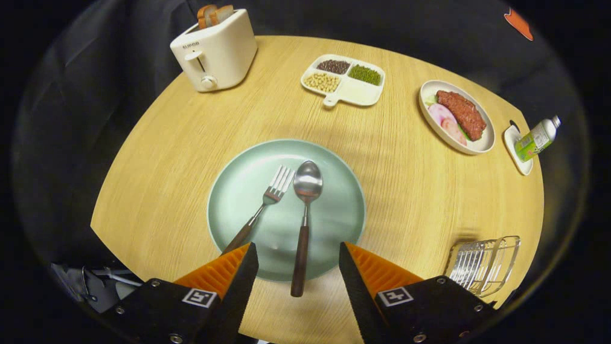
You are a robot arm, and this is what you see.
Give the pixel coordinates of the fork. (Use None if it's out of view.) [268, 198]
Distance of the spot at pixel [352, 154] relative to the round wooden tabletop at [409, 184]? Use centimetres. A rough figure will do. Say it as you would aloud. (Use None if it's out of view.) eleven centimetres
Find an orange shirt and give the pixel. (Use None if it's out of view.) None
For this image, determine the depth of the pale green plate. Use centimetres. A rough figure will do. Say it as you would aloud. (Use None if it's out of view.) twenty-seven centimetres
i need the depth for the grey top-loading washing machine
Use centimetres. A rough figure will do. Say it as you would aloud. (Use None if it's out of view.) None
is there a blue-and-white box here no
